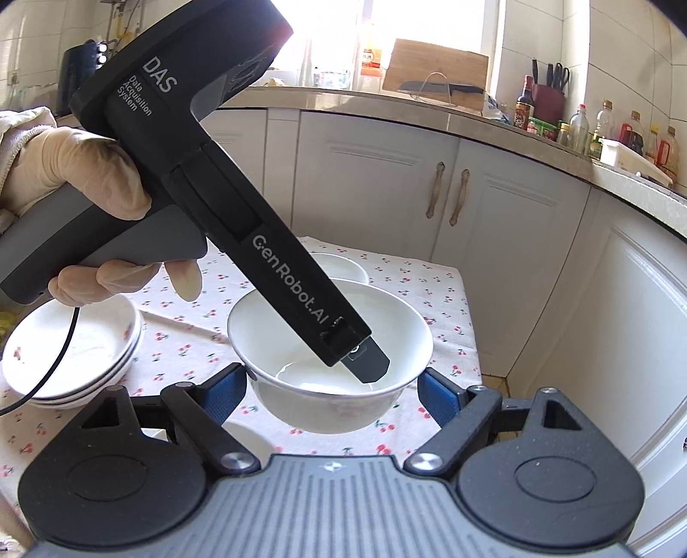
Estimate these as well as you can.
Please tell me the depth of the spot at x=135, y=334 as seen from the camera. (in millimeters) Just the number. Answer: 275
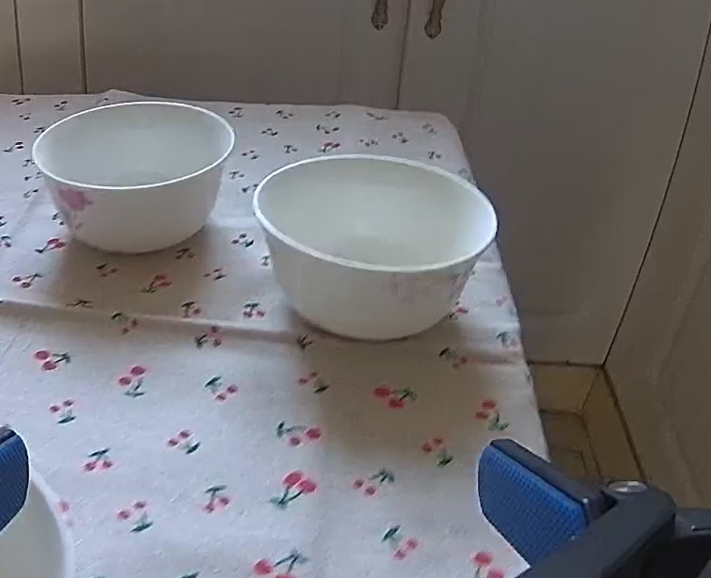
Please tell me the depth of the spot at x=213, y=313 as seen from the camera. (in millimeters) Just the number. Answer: 326
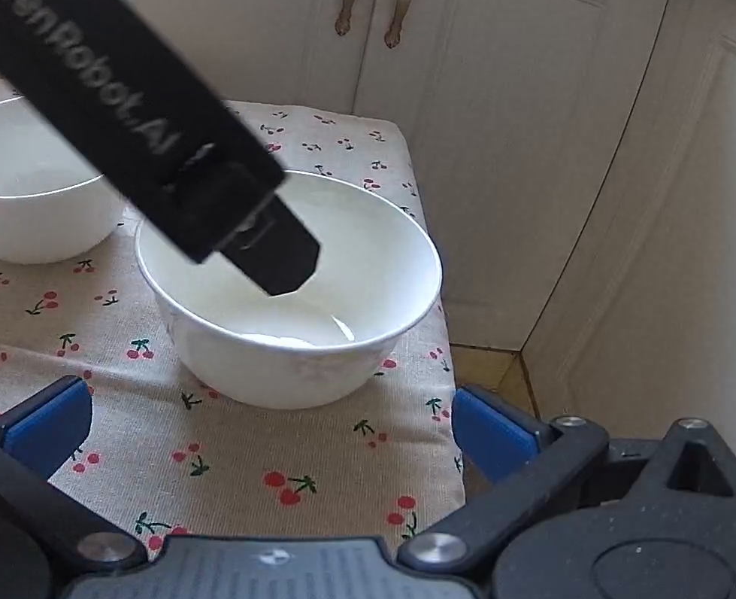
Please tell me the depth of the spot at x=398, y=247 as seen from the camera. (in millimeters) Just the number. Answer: 223
